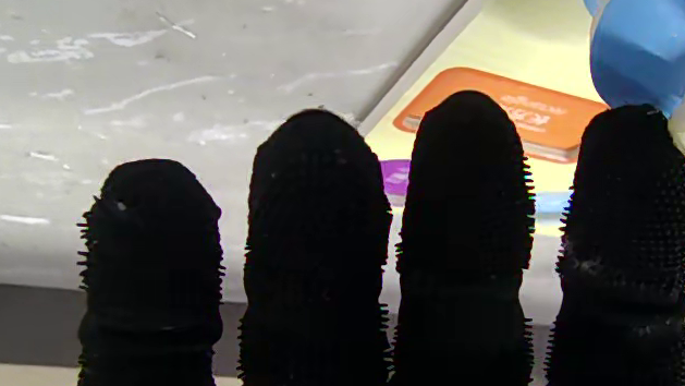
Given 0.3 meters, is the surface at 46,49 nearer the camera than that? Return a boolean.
true
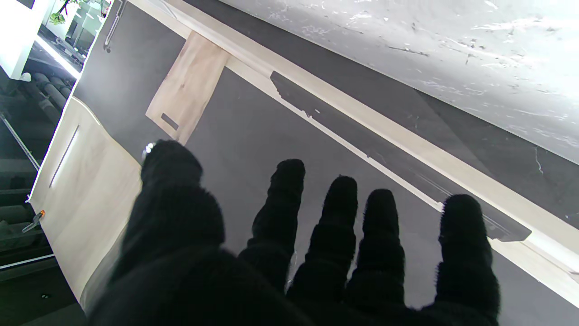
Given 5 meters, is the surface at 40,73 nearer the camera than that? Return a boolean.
true
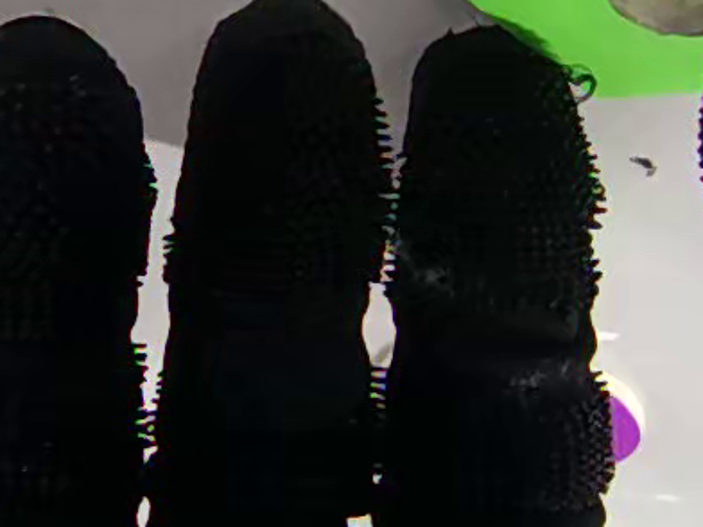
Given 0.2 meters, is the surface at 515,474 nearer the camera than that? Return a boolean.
true
